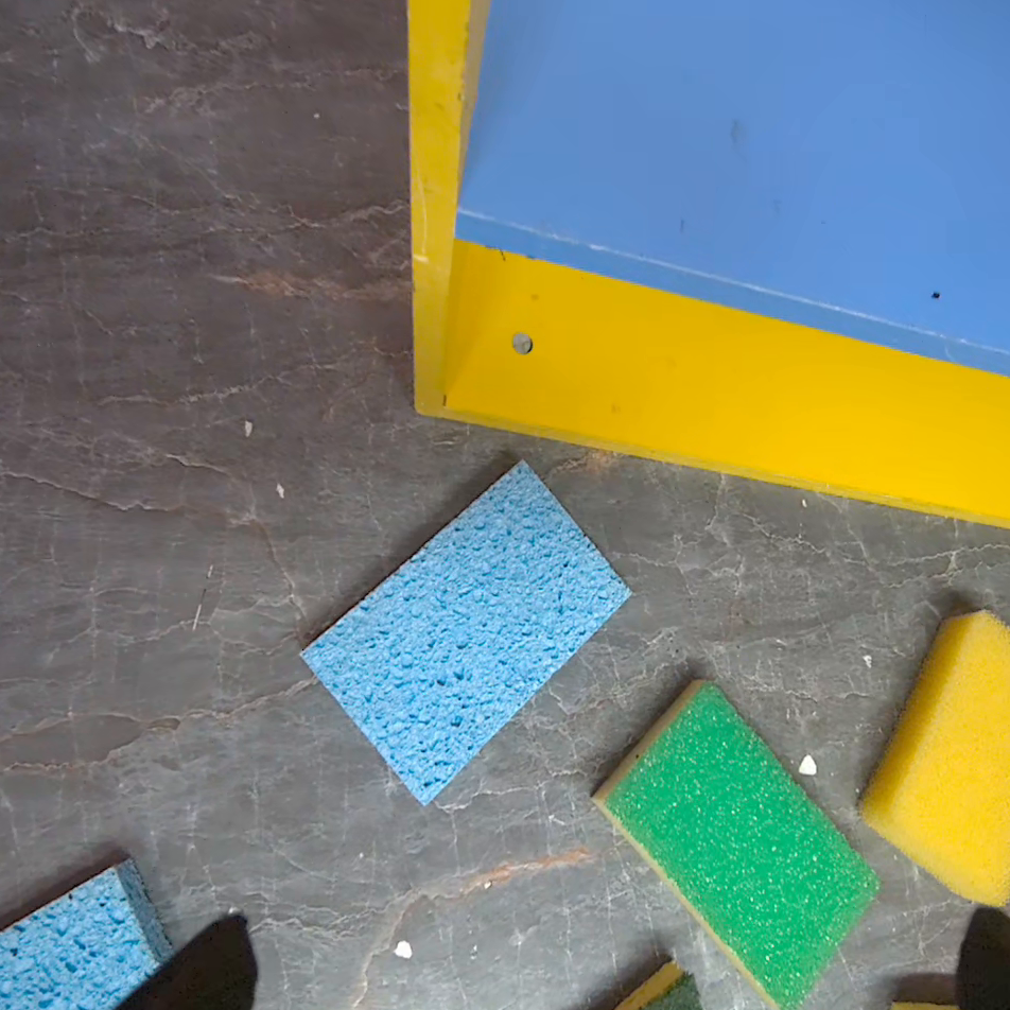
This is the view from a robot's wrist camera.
If you measured the blue sponge seen at column 433, row 663 with a tape, what would you get along its longest side (millimeters)? A rough figure will do. Just the number. -> 118
Please estimate the real-world length of the bright green sponge seen at column 701, row 796, taking its longest visible dimension. Answer in millimeters. A rough figure will do. Just the number. -> 118
How wide does the hand have to open to take the blue sponge seen at column 433, row 663 (millimeters)? A rough figure will do. Just the number. -> 73
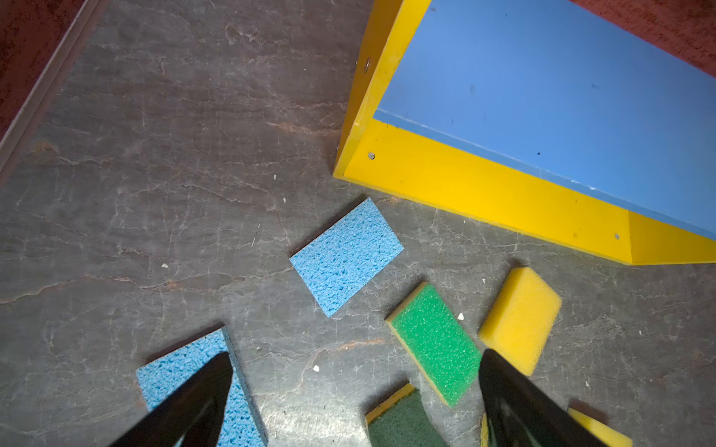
If you measured the light blue sponge seen at column 336, row 264 with a tape, what would you get along its longest side (millimeters)? A rough figure will do. Just the number. -> 119
